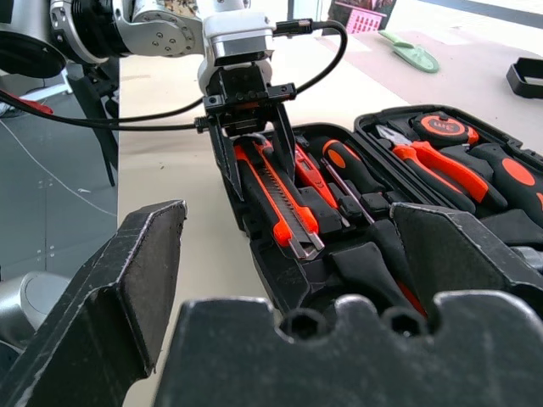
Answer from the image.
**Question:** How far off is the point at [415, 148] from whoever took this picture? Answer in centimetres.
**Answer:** Somewhere near 32.3 centimetres.

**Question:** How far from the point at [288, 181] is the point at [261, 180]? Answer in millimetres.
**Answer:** My estimate is 20 millimetres.

